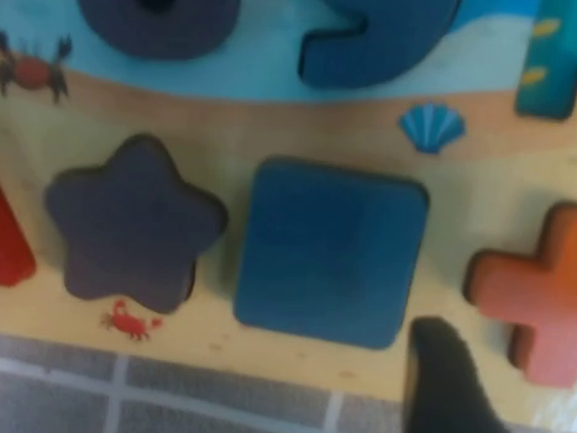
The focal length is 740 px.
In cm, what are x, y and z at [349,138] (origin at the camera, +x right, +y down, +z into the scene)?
(1.1, -1.5, 14.2)

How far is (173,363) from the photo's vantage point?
0.164m

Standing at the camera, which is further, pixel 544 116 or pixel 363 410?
pixel 363 410

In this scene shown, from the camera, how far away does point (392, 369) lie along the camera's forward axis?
0.509ft

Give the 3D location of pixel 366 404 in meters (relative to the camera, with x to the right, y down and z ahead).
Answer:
(0.017, 0.041, 0.163)

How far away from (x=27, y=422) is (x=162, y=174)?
72 mm

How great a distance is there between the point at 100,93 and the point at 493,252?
0.082 meters

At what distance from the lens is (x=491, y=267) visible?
14.3cm

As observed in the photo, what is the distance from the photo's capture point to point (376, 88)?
14.0 centimetres

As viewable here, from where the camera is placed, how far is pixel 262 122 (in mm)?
142

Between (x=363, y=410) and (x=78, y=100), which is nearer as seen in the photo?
(x=78, y=100)

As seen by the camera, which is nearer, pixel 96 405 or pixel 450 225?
pixel 450 225

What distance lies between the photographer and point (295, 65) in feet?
0.456

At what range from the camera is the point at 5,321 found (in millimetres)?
158

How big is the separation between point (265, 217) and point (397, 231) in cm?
2.5

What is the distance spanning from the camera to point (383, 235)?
14.0cm

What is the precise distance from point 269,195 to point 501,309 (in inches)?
1.95

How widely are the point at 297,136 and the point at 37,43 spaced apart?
52 mm

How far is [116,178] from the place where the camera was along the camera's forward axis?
140mm

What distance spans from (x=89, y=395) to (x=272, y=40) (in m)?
0.089

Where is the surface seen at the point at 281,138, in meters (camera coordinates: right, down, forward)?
(-0.001, -0.015, 0.143)
